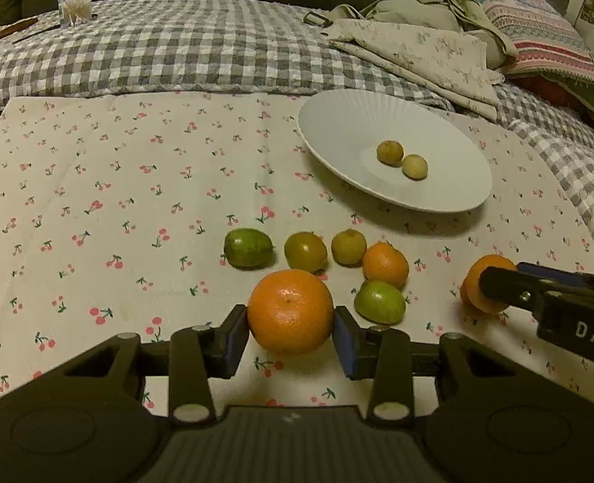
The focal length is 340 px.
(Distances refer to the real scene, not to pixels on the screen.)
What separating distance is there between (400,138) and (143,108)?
32.0cm

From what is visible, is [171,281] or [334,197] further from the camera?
[334,197]

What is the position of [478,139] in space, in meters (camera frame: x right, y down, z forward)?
(0.264, -0.146, 0.426)

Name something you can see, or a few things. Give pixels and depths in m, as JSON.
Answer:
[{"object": "cherry-print cloth", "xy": [67, 210], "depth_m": 0.250}, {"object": "white ribbed plate", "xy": [341, 127], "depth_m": 0.358}, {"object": "small orange", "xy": [385, 265], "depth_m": 0.234}]

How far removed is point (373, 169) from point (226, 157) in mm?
151

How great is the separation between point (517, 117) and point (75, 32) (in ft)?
2.560

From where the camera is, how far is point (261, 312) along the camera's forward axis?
140 millimetres

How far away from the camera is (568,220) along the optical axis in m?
0.327

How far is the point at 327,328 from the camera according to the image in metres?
0.141

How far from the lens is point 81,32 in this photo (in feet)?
1.269

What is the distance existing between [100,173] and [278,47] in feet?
1.001

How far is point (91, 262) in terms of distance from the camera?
8.81 inches

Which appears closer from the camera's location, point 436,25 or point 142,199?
point 142,199

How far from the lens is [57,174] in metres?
0.276

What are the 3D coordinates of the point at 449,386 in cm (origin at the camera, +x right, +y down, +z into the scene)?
(3.9, 3.8, 7.6)

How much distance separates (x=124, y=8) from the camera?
0.554 meters

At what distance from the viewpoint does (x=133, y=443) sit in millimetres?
48

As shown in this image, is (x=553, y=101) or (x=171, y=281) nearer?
(x=171, y=281)
